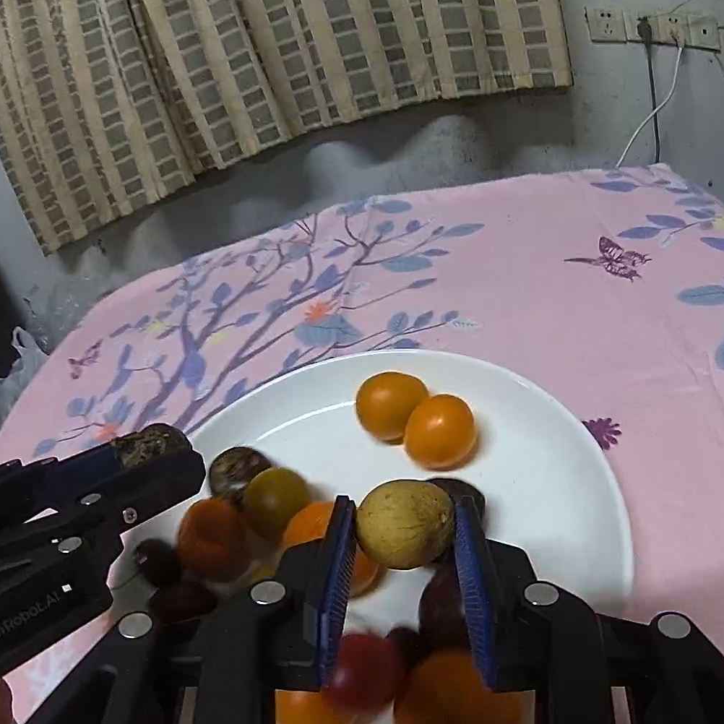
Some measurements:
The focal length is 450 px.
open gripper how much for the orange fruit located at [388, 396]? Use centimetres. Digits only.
3.3

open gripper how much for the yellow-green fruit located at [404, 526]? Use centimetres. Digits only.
2.5

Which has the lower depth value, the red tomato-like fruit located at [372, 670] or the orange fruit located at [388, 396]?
red tomato-like fruit

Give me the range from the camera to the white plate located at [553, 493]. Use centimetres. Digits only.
19.7

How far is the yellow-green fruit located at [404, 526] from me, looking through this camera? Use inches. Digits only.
4.2

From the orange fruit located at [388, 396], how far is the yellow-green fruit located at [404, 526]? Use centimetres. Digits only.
13.3

